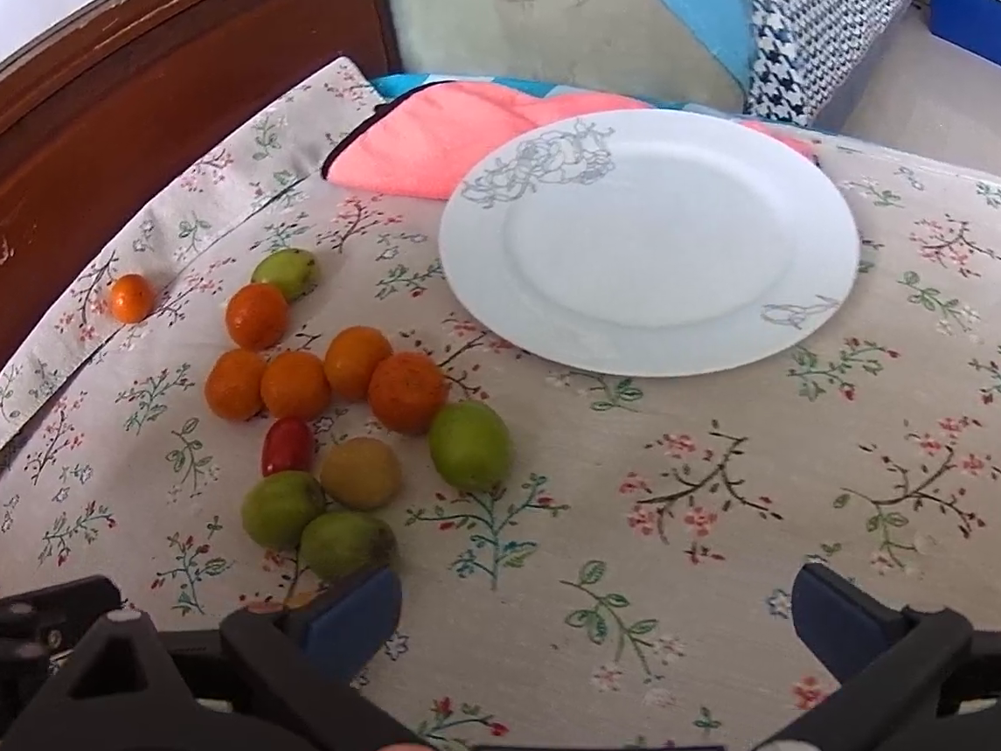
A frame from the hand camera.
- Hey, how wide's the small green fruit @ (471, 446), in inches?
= 1.1
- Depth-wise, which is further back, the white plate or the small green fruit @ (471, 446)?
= white plate
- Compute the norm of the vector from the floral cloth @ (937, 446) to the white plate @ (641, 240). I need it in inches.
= 6.6
